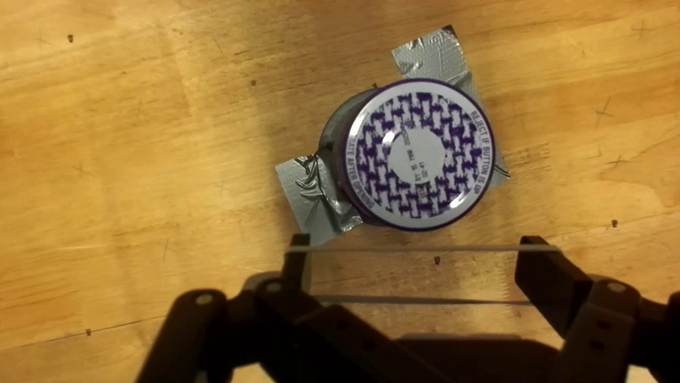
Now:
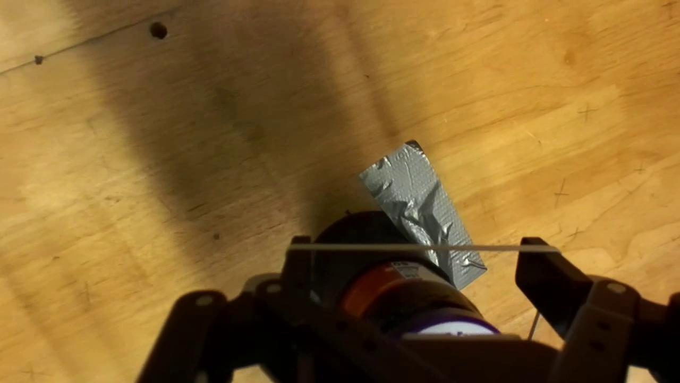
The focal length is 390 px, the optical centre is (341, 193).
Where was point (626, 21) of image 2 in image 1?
out of view
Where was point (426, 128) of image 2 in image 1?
[464, 18]
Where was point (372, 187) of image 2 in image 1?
[402, 65]
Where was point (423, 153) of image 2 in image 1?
[457, 41]
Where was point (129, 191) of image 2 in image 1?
[192, 27]
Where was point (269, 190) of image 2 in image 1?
[307, 49]
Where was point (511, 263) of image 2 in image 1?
[538, 179]
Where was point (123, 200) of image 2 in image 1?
[185, 34]
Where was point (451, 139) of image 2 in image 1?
[488, 32]
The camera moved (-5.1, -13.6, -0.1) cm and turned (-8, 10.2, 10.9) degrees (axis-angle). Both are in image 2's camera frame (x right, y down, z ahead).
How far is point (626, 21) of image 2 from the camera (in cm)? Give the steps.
In image 1: out of view, so can't triangulate
Estimated depth ~ 29.1 cm
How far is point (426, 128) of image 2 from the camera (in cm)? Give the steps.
In image 1: (464, 18)
Lens distortion: small
Corrected for the turn = (464, 18) rotated by (8, -10.2, -10.9) degrees = (356, -60)
Disparity in y = -60 - 128 = -188 px
Pixels from centre = -60 - 193 = -253 px
Depth = (focal length * move down - pixels from centre * move ahead) / disparity = (390 * (-13.6) - (-253) * (-0.1)) / (-188) = (-5304 - 25.3) / (-188) = -5329.3 / (-188) = 28.3 cm
